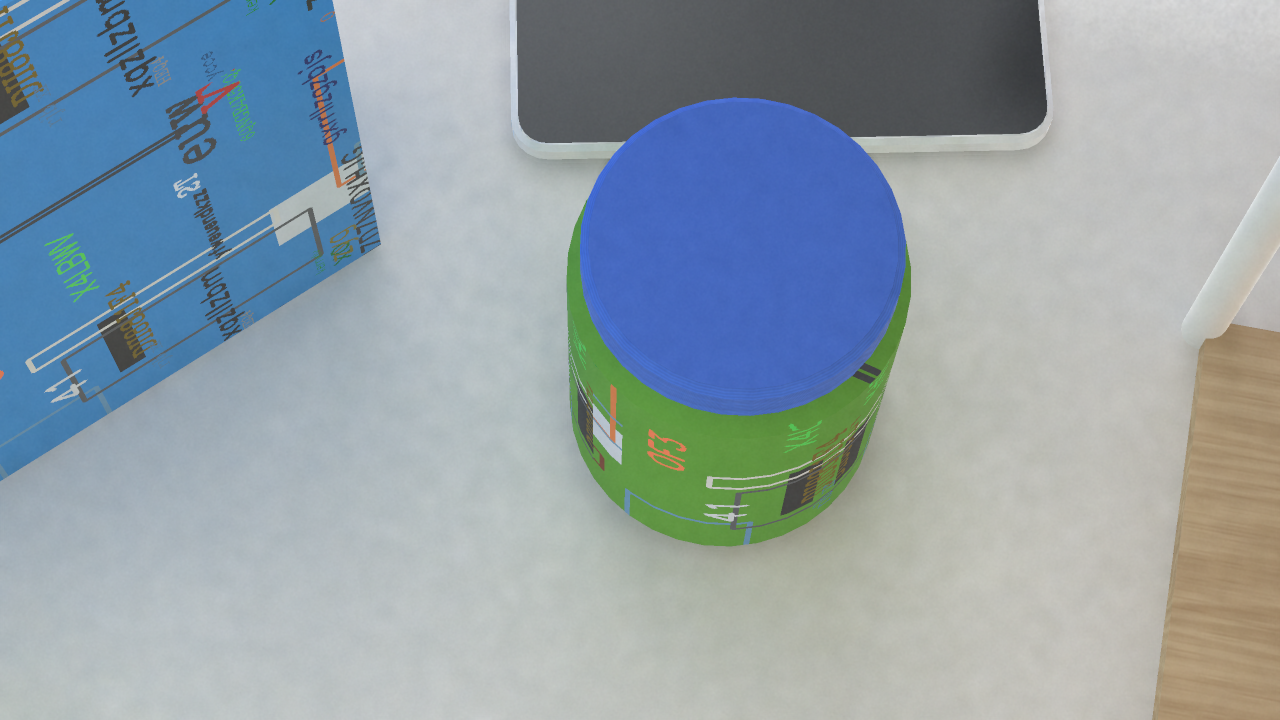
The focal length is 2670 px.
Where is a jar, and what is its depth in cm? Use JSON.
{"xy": [733, 319], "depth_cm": 60.3}
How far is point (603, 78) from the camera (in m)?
0.743
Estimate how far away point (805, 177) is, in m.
0.615
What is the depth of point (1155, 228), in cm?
73.9
